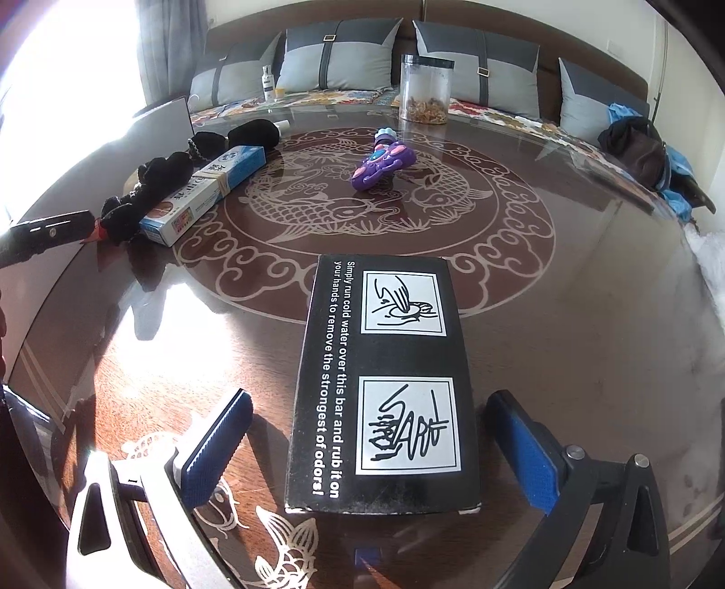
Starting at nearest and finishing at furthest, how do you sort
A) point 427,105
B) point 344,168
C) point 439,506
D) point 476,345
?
point 439,506, point 476,345, point 344,168, point 427,105

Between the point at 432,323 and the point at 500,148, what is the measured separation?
0.361 meters

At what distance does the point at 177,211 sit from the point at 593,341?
12.27 inches

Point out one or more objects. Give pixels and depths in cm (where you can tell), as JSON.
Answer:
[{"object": "clear jar", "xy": [426, 89]}, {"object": "black printed box", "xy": [385, 385], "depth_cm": 8.4}]

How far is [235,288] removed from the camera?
154mm

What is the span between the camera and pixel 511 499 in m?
0.086

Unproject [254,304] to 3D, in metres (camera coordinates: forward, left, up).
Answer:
(0.147, 0.063, 0.004)

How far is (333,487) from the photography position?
0.066 m

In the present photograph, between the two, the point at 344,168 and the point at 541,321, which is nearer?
the point at 541,321

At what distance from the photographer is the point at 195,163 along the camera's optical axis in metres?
0.241

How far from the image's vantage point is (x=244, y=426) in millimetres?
99

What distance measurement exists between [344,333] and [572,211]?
27.9 cm

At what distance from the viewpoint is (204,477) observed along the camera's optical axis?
0.208ft

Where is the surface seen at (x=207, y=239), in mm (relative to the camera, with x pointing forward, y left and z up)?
(185, 124, 55)

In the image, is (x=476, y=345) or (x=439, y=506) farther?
(x=476, y=345)

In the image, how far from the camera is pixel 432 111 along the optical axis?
35.5 cm

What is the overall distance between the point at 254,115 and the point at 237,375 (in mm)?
583

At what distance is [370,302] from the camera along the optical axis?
4.09 inches
